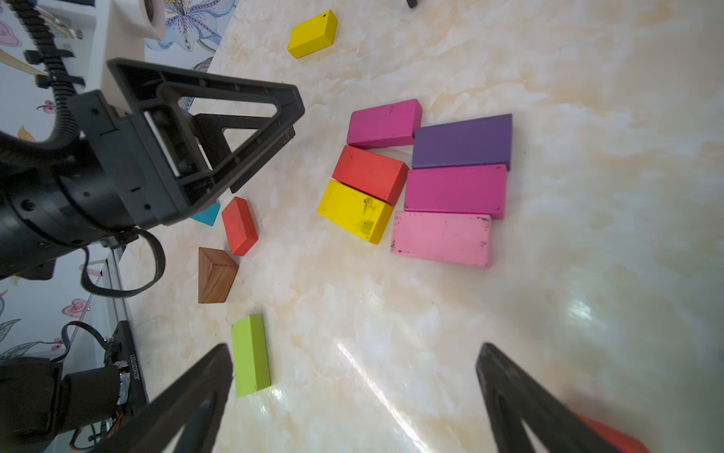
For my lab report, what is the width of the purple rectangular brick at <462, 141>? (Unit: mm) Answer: 29 mm
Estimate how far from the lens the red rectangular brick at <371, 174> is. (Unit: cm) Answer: 19.9 cm
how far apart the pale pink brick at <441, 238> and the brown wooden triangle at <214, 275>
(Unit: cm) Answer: 23.5 cm
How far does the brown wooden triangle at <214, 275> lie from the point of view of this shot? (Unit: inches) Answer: 10.6 in
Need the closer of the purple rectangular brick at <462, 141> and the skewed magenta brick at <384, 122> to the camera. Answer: The purple rectangular brick
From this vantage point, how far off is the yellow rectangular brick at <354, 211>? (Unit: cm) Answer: 20.0 cm
